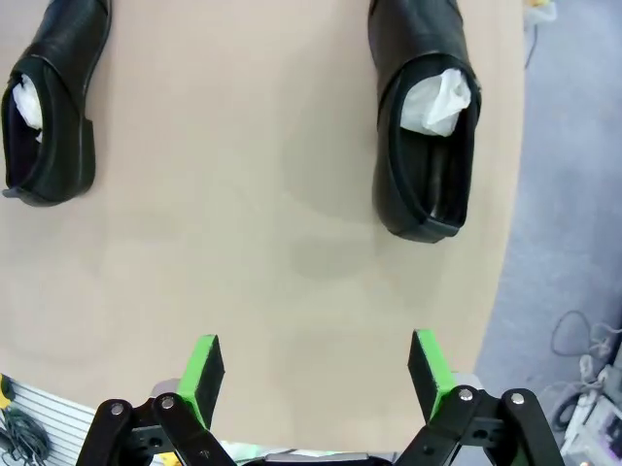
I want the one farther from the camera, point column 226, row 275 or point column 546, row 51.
Point column 546, row 51.

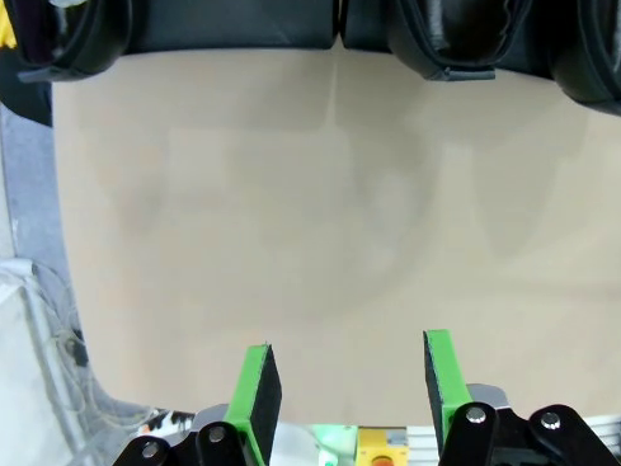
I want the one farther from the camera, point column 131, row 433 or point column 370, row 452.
Point column 131, row 433.

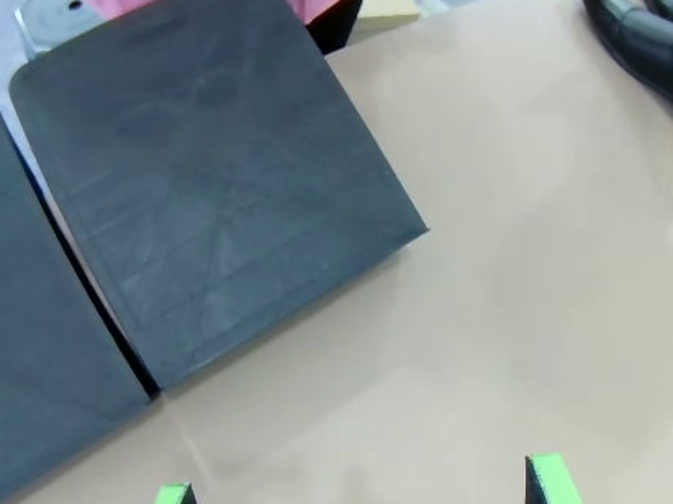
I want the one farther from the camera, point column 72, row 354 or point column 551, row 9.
Point column 551, row 9.

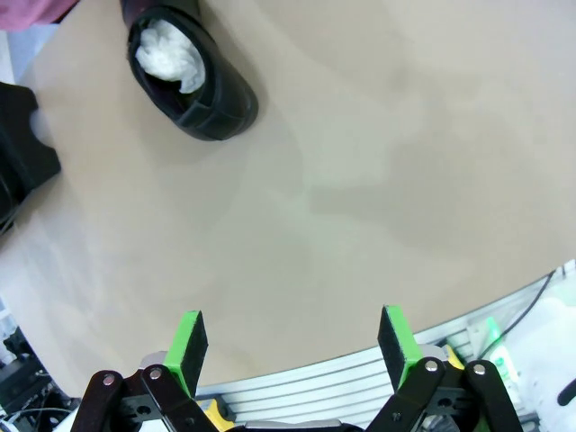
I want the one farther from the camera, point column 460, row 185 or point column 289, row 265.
Point column 289, row 265.

